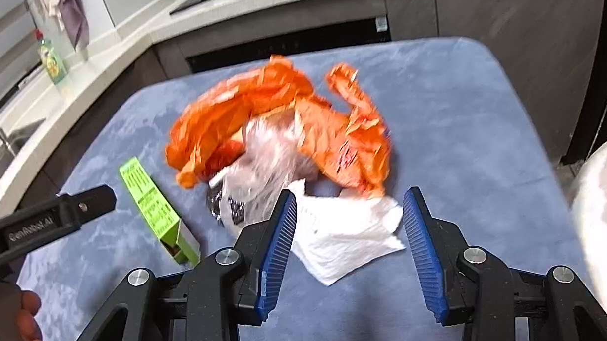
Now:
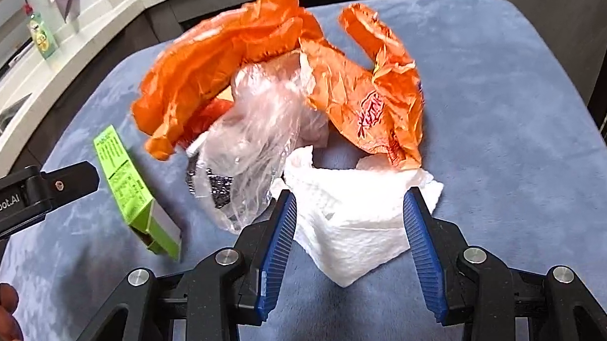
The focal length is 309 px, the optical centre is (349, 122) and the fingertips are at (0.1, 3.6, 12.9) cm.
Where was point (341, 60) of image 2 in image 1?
[326, 115]
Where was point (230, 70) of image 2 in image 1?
[241, 121]
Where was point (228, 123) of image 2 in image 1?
[242, 164]
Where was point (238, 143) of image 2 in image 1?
[250, 178]
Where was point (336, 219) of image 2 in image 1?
[320, 233]
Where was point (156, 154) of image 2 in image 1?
[185, 184]
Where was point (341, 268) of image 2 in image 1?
[325, 270]
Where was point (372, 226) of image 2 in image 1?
[346, 238]
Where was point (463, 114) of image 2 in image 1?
[428, 152]
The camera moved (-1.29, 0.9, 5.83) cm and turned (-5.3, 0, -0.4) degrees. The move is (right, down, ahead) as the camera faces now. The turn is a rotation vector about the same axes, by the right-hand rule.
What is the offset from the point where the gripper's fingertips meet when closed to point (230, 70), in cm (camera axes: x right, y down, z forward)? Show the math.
Match in image 1: (241, 121)
Lens distortion: too large to triangulate
Estimated depth ~ 18.0 cm
Right of the camera ~ -7.3 cm
Down from the camera ~ -3.2 cm
From the fingertips = (right, down, depth) - fingertips = (-7.3, -3.2, 18.0) - (0.1, 3.6, 12.9) = (-7.4, -6.8, 5.1) cm
Between the fingers? no
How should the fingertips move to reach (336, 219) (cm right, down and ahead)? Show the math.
Match in image 1: (320, 233)
Lens distortion: too large to triangulate
Estimated depth ~ 13.8 cm
Right of the camera ~ -0.6 cm
Down from the camera ~ 4.5 cm
From the fingertips = (right, down, depth) - fingertips = (-0.6, 4.5, 13.8) - (0.1, 3.6, 12.9) = (-0.7, 0.9, 0.9) cm
Between the fingers? maybe
